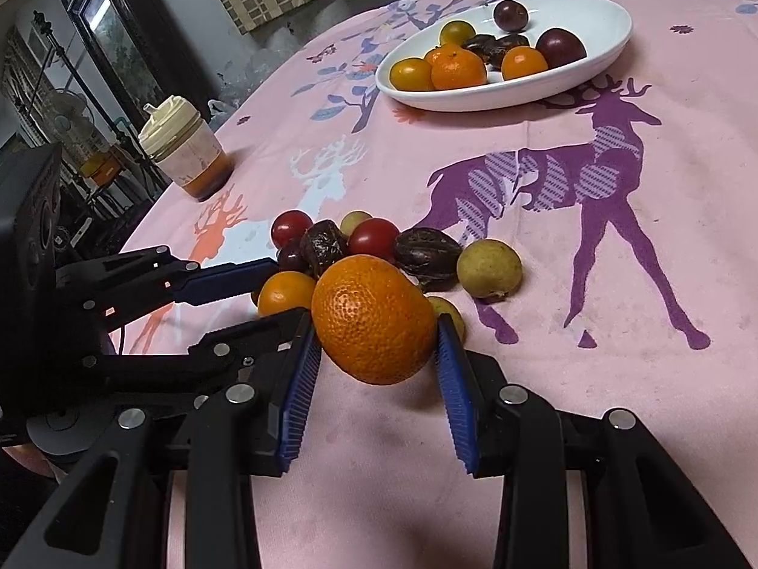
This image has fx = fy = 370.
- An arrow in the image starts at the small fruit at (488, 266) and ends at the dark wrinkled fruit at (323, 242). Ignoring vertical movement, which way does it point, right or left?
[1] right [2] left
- [2] left
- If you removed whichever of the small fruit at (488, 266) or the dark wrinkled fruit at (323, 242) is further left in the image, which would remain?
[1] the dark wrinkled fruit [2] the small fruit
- [2] the small fruit
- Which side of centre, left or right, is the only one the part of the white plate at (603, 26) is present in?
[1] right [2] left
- [1] right
